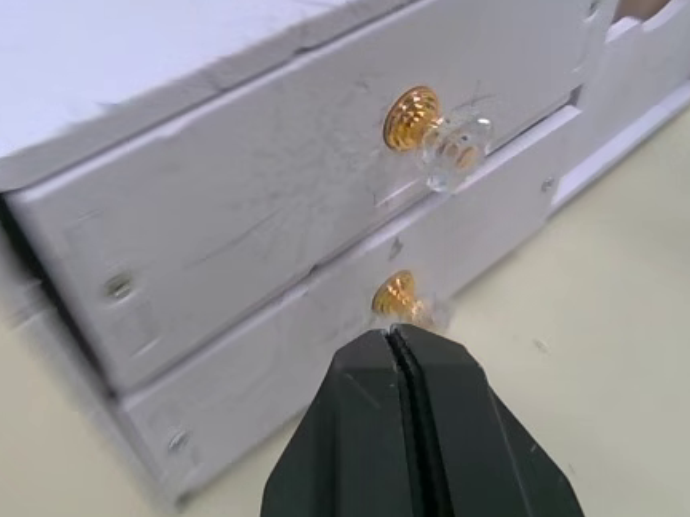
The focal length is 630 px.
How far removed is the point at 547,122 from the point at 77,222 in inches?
5.14

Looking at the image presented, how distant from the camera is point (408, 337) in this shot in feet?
0.29

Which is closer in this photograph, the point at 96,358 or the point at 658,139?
the point at 96,358

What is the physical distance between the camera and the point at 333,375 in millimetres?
76

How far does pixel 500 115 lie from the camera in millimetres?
150

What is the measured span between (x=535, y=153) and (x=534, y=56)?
33 millimetres

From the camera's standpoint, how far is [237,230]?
11.1 centimetres

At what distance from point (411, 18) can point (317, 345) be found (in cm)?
7.8

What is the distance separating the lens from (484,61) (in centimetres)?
13.3

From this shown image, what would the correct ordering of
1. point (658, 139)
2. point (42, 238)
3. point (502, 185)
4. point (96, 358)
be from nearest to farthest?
point (42, 238)
point (96, 358)
point (502, 185)
point (658, 139)

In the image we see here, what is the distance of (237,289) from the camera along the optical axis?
120 millimetres

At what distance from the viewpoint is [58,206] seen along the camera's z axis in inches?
3.29

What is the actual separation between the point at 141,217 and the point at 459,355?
51 mm

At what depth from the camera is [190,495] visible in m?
0.17

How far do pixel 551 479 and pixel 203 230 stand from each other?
0.218 feet

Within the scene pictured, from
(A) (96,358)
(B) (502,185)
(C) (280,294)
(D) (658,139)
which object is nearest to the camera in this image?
(A) (96,358)

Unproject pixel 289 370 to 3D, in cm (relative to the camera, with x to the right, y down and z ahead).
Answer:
(-1.4, 2.7, 15.2)

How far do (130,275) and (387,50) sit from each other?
0.190ft

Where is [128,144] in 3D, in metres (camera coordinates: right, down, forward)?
(-0.030, -0.016, 0.087)

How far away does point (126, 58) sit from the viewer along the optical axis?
98mm

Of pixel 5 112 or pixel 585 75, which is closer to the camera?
pixel 5 112

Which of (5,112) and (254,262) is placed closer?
(5,112)

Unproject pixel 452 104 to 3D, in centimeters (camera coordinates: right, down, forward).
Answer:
(2.2, -3.2, 13.4)
